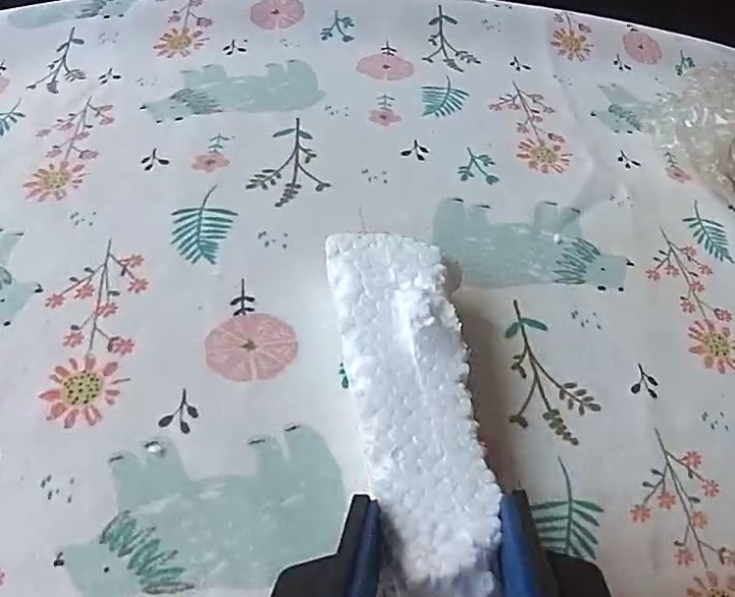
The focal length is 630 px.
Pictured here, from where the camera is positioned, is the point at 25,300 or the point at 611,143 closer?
the point at 25,300

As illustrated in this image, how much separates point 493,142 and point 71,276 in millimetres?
152

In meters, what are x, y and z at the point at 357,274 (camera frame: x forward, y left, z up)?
(0.163, 0.003, 0.006)

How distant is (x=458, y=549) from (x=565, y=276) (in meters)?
0.102

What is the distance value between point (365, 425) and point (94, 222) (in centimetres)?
10.8

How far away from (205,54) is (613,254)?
179 mm

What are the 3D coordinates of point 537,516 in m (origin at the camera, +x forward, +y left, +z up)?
(0.135, -0.039, -0.050)

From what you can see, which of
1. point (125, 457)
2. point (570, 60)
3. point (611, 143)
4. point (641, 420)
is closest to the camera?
point (125, 457)

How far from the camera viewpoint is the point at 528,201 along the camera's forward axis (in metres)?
0.207

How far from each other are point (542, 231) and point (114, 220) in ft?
0.443

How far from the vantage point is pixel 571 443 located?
14.9 centimetres

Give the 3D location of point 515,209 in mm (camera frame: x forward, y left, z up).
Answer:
(203, -48, 30)

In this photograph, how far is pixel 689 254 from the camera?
0.201m

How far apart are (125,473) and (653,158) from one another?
0.224 m

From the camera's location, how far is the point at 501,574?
0.109 meters

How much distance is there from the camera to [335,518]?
0.131 metres

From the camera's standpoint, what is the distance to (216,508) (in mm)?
129

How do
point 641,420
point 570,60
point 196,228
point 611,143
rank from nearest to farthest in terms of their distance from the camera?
point 641,420 < point 196,228 < point 611,143 < point 570,60

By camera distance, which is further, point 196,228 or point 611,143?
point 611,143

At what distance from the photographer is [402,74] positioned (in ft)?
0.809

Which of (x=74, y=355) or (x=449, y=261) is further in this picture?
(x=449, y=261)

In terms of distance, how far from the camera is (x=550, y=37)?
27.8cm

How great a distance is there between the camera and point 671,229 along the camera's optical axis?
0.208 metres
